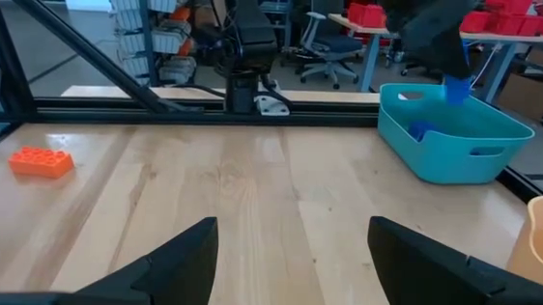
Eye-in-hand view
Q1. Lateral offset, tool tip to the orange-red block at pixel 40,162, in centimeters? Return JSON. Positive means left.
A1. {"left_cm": 28.3}

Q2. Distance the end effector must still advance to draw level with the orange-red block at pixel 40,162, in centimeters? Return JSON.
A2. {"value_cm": 26.1}

